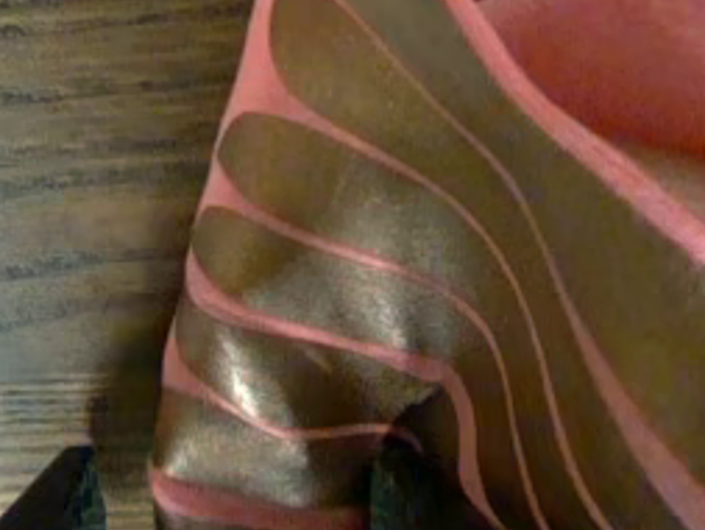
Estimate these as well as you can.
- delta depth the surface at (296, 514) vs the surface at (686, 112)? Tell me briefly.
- Around 2.5 cm, I think.
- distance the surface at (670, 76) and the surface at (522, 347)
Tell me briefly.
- Looks like 2.6 cm.
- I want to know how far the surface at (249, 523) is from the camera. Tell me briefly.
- 9.3 cm, roughly.
